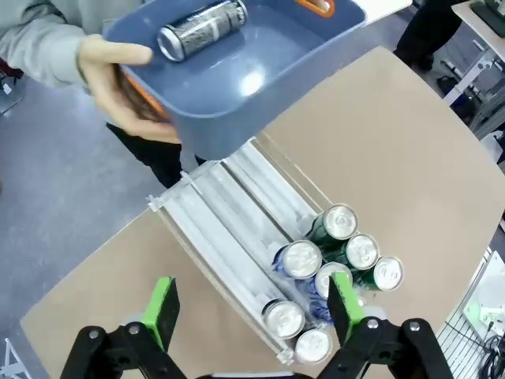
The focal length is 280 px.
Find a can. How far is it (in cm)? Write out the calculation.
Pixel: (298, 260)
Edge pixels: (289, 277), (308, 240)
Size in the image = sqrt((308 - 289)^2 + (277 - 240)^2) = 42 px
True size: about 5.5 cm
Distance = focal length * true size / size in the image = 280 * 5.5 / 42 = 36.7 cm
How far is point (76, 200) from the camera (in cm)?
138.0
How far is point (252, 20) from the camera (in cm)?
37.1
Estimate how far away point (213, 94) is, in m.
0.331
